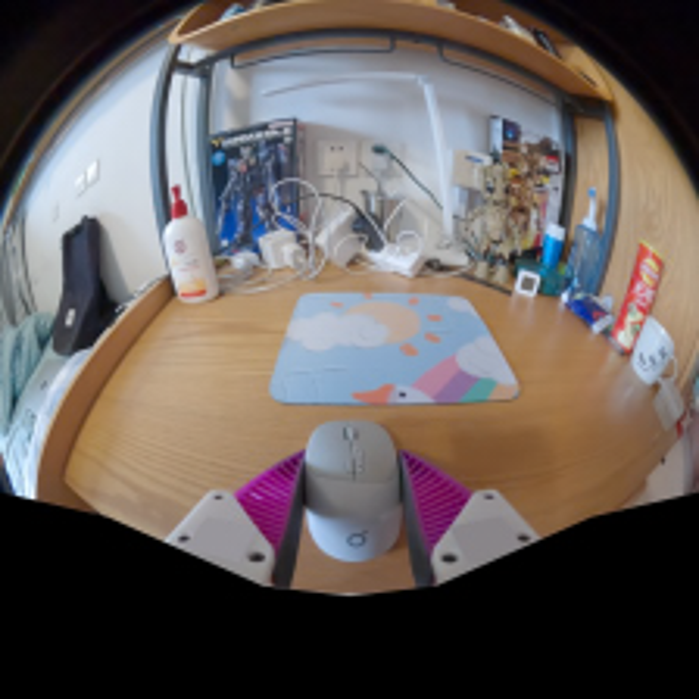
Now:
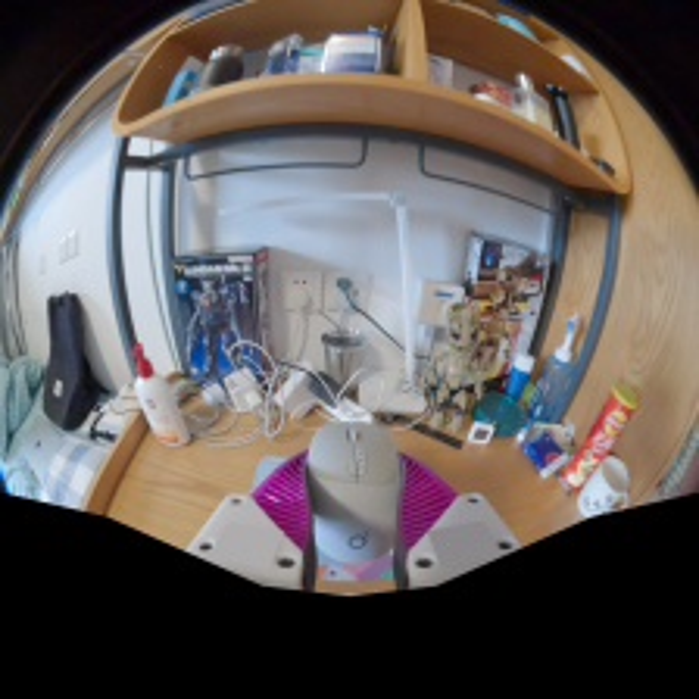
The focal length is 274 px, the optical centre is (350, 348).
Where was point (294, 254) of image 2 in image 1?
[330, 126]
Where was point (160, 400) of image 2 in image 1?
[191, 240]
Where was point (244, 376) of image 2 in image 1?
[281, 232]
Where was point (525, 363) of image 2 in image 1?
[557, 232]
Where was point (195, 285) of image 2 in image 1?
[232, 154]
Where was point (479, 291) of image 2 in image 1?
[505, 159]
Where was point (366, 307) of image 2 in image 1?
[401, 171]
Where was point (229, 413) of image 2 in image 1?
[263, 270]
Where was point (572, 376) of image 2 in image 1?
[602, 247]
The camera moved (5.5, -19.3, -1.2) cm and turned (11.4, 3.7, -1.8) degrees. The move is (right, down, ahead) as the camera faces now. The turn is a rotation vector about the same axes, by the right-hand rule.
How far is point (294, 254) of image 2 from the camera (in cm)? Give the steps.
Same point in image 1: (330, 126)
Lens distortion: too large to triangulate
Estimated depth ~ 54.0 cm
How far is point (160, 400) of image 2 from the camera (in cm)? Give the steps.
Same point in image 1: (191, 240)
Lens distortion: too large to triangulate
Estimated depth ~ 37.1 cm
